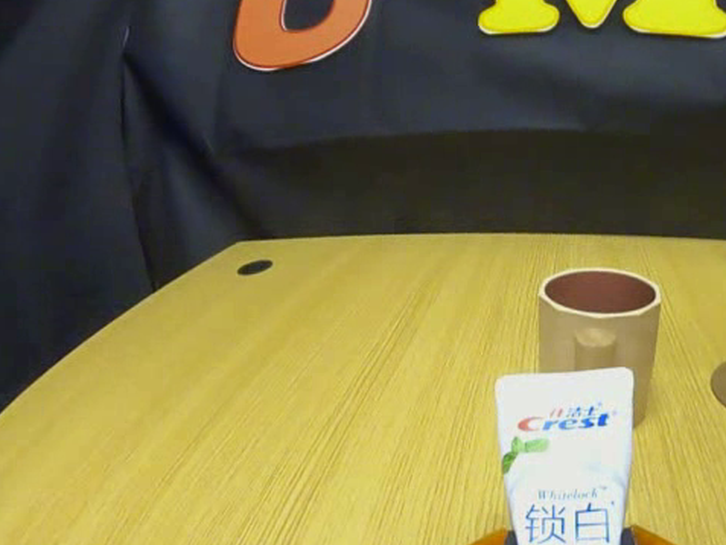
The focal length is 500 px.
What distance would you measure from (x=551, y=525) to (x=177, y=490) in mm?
263

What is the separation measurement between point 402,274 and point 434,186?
200mm

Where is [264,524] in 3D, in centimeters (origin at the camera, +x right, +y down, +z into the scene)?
(-7.1, 15.3, 24.5)

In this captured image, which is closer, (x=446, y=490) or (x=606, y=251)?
(x=446, y=490)

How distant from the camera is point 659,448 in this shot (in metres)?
0.23

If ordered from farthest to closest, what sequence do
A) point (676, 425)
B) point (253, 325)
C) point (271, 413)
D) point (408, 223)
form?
point (408, 223) > point (253, 325) > point (271, 413) > point (676, 425)

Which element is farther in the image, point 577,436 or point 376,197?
point 376,197

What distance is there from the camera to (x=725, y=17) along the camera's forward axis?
1.470ft

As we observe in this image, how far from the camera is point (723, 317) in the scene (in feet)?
1.13

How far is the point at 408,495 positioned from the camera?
9.71 inches

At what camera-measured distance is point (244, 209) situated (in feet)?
2.72

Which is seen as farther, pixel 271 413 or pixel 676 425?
pixel 271 413

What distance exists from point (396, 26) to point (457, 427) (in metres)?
0.62

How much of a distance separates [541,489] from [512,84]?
2.050ft

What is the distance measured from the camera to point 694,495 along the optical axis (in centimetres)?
18.4

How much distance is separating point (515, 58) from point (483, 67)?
0.149ft

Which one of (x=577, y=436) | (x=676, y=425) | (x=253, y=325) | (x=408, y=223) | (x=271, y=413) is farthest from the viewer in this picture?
(x=408, y=223)

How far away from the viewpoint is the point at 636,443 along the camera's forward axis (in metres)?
0.23

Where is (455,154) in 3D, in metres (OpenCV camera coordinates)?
(0.120, -0.191, 0.670)

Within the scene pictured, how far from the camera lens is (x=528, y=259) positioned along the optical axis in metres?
0.56

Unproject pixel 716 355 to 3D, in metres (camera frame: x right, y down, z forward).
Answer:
(0.267, 0.069, 0.296)

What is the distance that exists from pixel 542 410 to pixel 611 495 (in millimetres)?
35

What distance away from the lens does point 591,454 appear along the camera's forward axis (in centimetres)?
11.4
